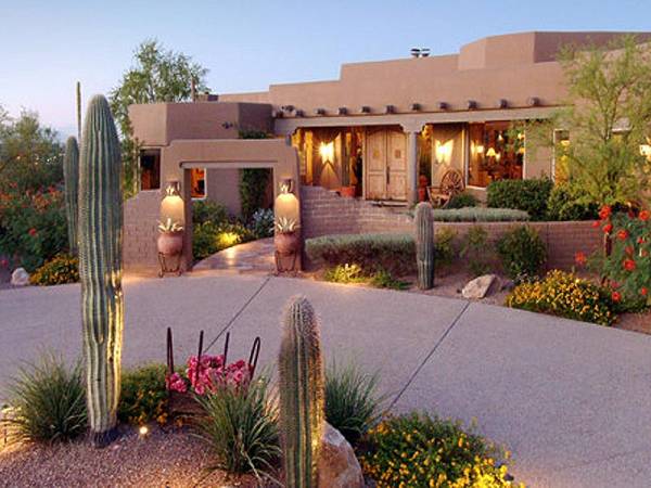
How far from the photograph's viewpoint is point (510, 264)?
12.3 metres

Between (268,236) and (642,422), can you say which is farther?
(268,236)

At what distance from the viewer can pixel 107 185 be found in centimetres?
580

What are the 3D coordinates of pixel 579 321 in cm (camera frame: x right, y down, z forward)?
(337, 103, 993)

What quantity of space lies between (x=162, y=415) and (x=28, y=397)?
107cm

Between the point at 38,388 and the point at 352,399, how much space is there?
254 centimetres

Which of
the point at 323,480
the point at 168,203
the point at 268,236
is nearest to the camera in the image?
the point at 323,480

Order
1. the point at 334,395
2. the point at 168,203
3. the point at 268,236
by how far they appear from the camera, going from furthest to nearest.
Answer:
the point at 268,236, the point at 168,203, the point at 334,395

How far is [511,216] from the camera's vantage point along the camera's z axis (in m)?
13.7

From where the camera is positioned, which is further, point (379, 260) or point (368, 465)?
point (379, 260)

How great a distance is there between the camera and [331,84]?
71.3 ft

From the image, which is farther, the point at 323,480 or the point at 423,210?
the point at 423,210

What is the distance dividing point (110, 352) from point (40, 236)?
1001 cm

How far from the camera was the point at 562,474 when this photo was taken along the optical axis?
19.1 ft

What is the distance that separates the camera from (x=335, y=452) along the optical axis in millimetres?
5055

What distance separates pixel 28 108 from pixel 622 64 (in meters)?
20.2

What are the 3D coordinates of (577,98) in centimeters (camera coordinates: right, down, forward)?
(492, -285, 1462)

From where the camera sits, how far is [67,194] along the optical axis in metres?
14.1

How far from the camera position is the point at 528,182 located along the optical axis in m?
15.8

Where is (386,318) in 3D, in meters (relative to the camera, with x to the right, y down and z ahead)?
(0.82, 1.00, 10.05)

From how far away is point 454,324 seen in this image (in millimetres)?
9672

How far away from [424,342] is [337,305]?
1.91 meters

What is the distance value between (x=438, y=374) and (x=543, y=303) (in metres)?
2.96
